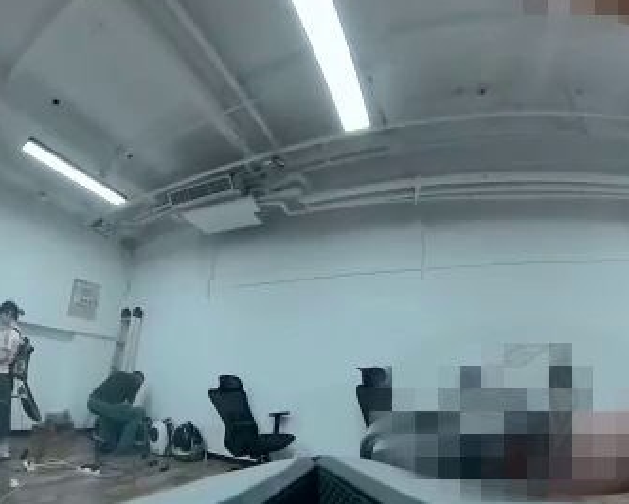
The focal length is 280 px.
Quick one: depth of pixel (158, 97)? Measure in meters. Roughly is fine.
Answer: 2.40m
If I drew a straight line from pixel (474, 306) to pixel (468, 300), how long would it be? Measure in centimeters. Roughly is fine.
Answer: 7cm
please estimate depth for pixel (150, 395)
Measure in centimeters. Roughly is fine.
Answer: 312cm
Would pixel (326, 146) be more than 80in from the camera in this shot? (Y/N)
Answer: Y
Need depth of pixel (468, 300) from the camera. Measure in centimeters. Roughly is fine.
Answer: 245cm
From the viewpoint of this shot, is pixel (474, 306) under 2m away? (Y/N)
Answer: N
